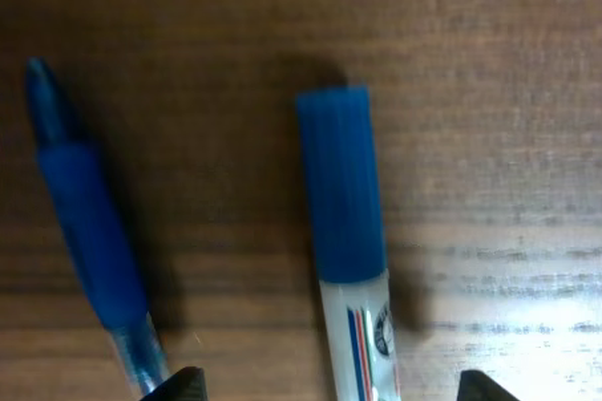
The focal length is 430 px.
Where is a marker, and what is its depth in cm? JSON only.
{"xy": [332, 109], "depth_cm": 8.0}
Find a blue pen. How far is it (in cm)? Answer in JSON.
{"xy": [67, 153], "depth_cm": 8.6}
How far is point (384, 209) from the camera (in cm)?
9.9
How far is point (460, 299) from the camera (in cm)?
10.6
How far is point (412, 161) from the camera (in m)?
0.096
